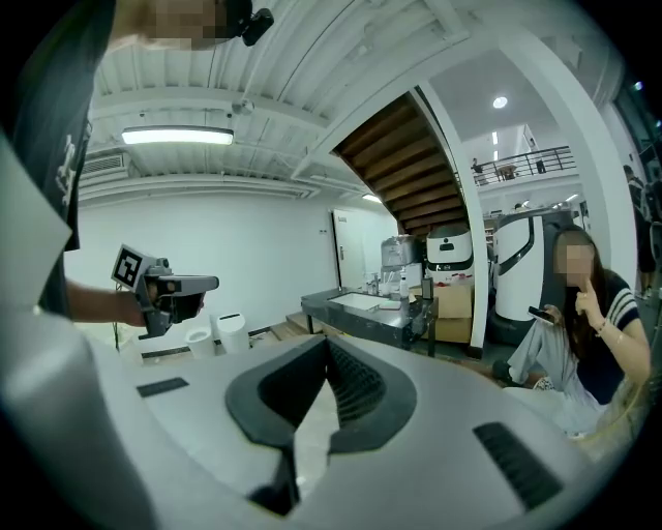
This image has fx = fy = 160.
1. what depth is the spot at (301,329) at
I'd estimate 2.28 metres.
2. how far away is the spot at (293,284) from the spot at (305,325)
Around 0.92 metres, point to point.
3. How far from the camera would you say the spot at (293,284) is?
I'd say 2.97 metres.
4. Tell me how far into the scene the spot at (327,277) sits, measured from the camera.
Its depth is about 3.47 metres.
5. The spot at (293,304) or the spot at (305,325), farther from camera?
The spot at (293,304) is further.
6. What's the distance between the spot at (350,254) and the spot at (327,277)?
Roughly 0.88 metres in a straight line.
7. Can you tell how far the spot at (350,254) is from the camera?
About 3.87 metres from the camera.
